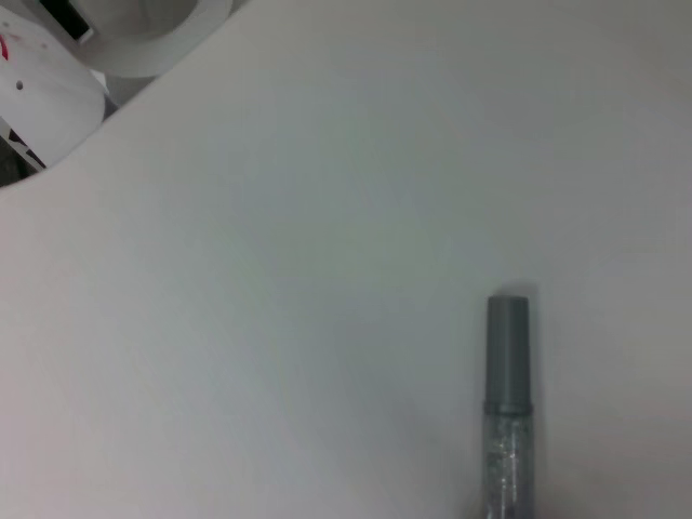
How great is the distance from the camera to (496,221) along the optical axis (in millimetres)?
197

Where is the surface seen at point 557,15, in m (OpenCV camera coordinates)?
(0.063, -0.076, 0.205)

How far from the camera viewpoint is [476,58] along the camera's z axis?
0.667 feet

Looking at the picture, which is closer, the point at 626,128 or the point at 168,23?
the point at 626,128

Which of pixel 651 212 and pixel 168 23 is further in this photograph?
pixel 168 23

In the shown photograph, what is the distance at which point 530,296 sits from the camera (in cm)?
19.3

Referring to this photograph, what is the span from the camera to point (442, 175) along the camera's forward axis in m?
0.199

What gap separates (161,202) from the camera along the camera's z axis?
19.8 centimetres

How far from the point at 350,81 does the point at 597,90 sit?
0.075 metres

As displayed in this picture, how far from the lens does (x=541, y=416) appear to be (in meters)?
0.189

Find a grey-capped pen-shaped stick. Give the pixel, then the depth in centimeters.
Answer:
[509, 411], 18.5 centimeters

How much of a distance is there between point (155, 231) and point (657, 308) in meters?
0.150

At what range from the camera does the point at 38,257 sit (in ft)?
0.642

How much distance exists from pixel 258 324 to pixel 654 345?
0.378 ft

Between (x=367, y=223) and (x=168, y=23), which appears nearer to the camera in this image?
(x=367, y=223)

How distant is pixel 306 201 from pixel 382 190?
0.023 m

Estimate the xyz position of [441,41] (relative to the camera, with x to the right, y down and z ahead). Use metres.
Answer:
(0.027, -0.068, 0.204)

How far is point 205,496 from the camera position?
186mm
